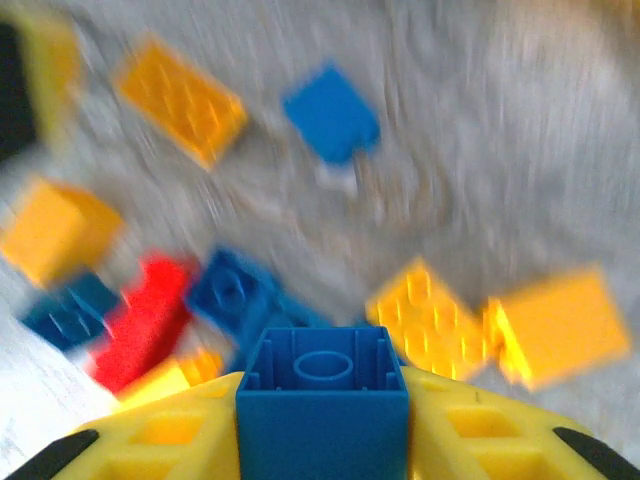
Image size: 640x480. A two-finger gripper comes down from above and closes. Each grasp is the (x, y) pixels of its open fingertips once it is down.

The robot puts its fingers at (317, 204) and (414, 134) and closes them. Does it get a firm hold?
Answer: No

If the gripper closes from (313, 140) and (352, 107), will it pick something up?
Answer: No

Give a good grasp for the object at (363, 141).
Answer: [[288, 158], [378, 89]]

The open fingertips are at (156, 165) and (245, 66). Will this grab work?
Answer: Yes

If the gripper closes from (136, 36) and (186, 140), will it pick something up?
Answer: No

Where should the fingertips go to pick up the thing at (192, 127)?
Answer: [[161, 152], [226, 69]]

